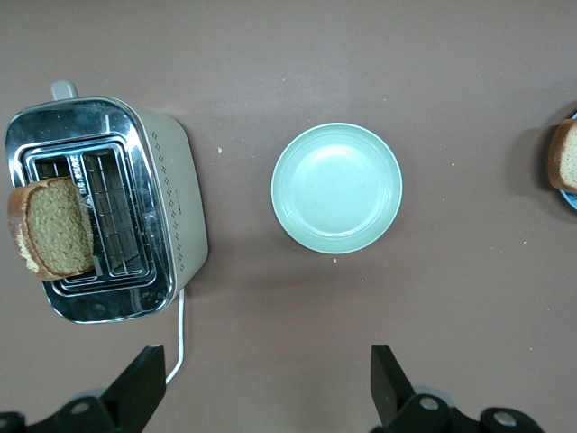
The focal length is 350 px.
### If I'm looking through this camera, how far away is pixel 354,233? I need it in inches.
Its depth is about 21.7 in.

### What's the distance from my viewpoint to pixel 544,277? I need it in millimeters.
Somewhere near 574 mm.

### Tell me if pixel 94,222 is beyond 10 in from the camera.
Yes

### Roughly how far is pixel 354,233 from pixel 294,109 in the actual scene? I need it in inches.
Roughly 8.3 in.

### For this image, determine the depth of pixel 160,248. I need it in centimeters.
About 38.4 cm from the camera.

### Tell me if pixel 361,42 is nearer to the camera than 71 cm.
Yes

